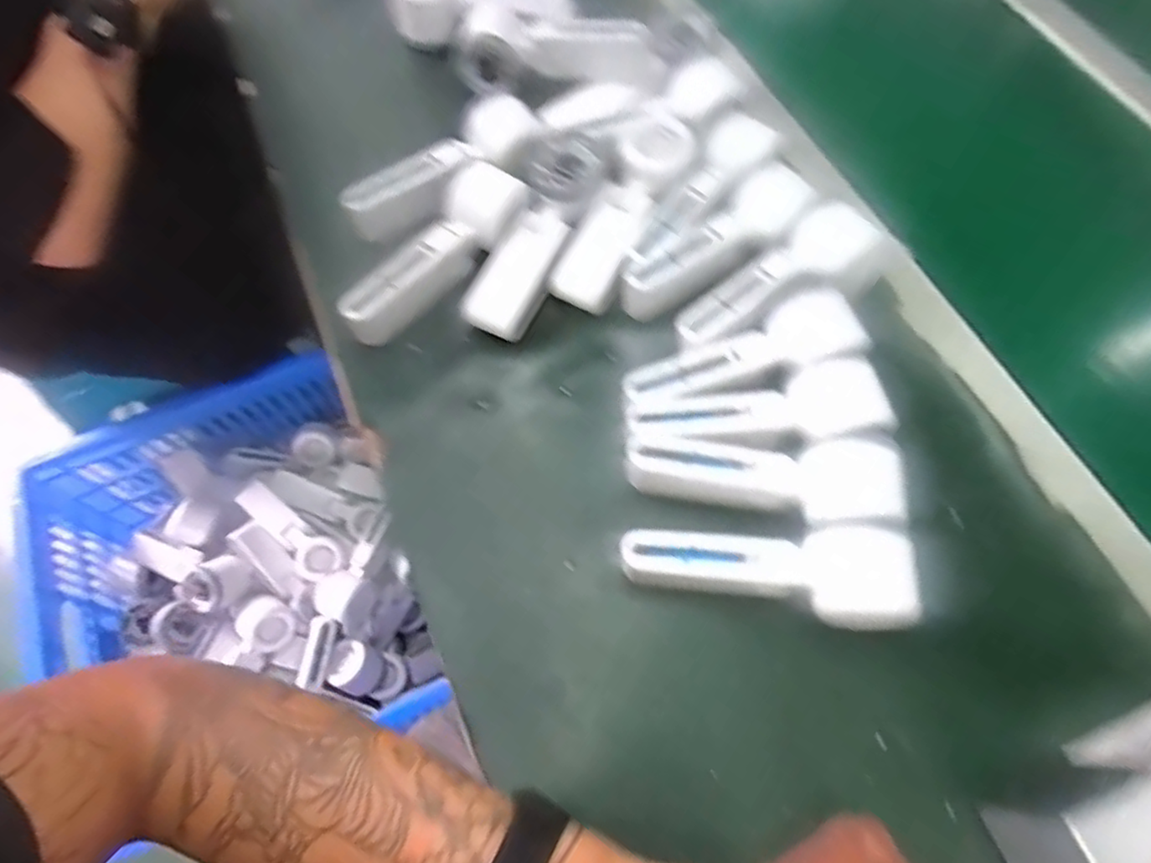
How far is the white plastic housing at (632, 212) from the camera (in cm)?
50.4
